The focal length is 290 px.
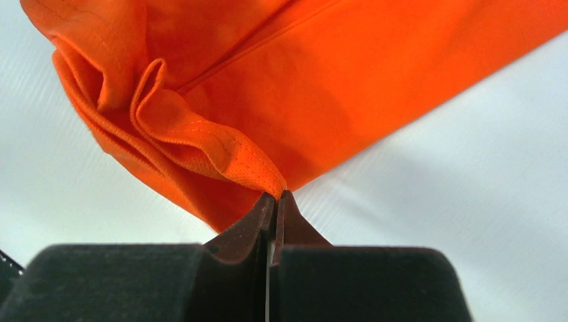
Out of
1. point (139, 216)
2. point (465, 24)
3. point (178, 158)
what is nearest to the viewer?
point (178, 158)

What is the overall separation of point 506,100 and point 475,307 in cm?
16.4

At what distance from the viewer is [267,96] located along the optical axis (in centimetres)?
22.4

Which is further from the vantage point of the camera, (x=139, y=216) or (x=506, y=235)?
(x=139, y=216)

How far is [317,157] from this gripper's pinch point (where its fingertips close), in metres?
0.083

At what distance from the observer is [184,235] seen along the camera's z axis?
0.835 feet

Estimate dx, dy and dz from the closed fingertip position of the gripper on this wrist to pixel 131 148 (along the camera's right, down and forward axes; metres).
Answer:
(-0.082, -0.025, 0.012)

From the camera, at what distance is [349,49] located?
8.45 inches

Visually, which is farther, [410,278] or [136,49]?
[136,49]

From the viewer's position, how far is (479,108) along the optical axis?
215 mm

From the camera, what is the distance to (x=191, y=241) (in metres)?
0.254

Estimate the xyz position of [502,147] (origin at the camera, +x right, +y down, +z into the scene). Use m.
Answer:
(0.160, -0.009, 0.216)

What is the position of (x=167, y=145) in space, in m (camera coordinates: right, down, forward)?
(-0.068, -0.008, 0.160)

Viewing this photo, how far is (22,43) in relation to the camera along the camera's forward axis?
0.251 meters

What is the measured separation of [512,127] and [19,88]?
1.347 ft

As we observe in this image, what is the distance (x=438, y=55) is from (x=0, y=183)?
39.7 centimetres

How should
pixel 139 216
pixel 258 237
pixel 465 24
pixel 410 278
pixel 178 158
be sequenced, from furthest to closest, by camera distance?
1. pixel 139 216
2. pixel 465 24
3. pixel 178 158
4. pixel 258 237
5. pixel 410 278

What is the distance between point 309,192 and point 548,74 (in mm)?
194

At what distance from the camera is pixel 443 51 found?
0.207 metres

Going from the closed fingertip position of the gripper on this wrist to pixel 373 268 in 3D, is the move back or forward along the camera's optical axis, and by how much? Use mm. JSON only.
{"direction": "back", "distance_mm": 118}

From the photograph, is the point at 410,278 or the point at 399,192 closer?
the point at 410,278

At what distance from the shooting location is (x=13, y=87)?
25.7 cm

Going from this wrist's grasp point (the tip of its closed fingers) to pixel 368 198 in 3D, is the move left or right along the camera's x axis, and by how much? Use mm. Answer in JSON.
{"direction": "right", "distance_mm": 69}

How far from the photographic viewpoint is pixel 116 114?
0.164 metres

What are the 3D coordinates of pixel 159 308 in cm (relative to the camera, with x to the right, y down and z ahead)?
(-1.3, 1.5, 2.9)

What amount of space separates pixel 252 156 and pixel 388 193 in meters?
0.134

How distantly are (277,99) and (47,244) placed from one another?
26.0 cm
